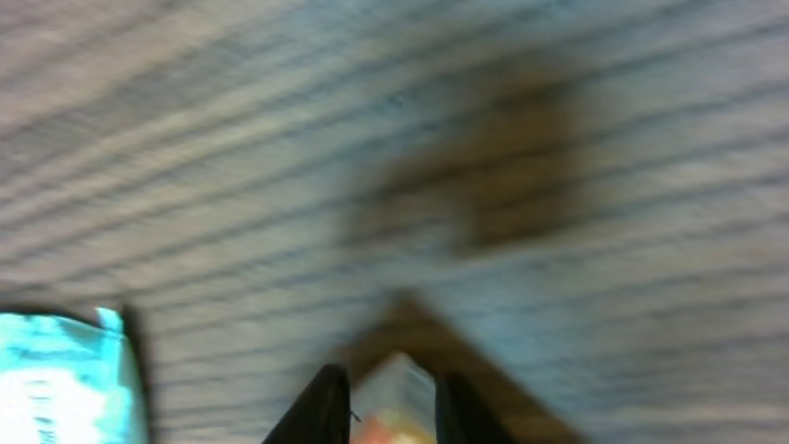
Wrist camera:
(1) What is the remaining forward travel for the fingers to reach the green wipes pack located at 25,404? Give it in millimeters.
Solution: 24 millimeters
(2) Find the gripper displacement, left-right and up-down in the camera view, that aligns it with the green wipes pack located at 25,404. Give it in millimeters.
Solution: Left: 97 millimeters, down: 29 millimeters
